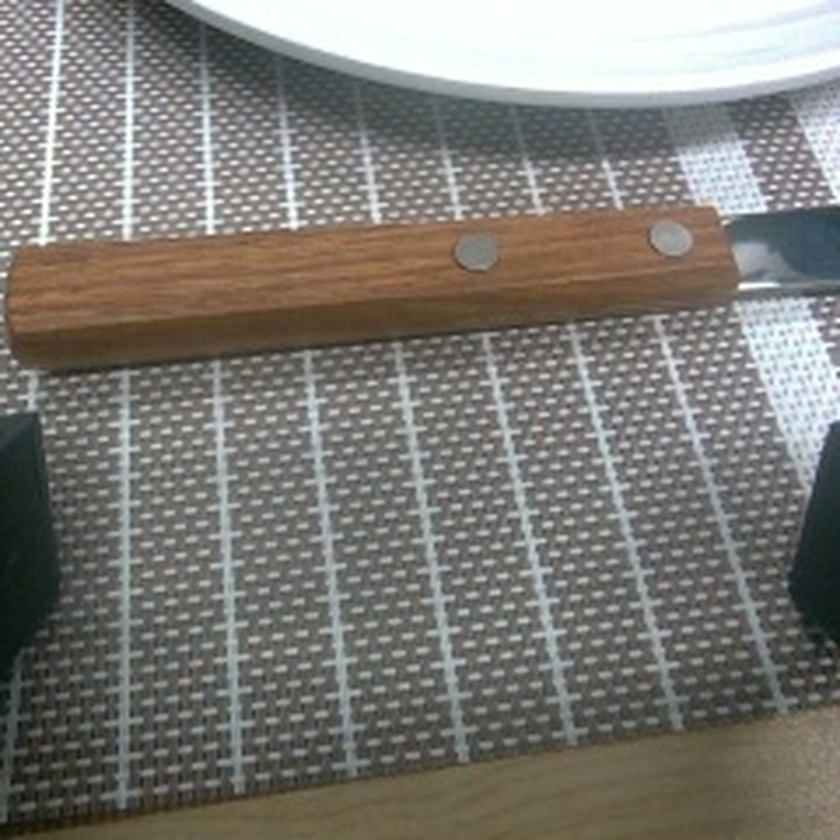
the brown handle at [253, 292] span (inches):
3.8
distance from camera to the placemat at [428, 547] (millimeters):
98
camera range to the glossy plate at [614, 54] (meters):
0.120
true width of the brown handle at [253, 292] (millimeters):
15
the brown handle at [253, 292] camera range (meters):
0.100
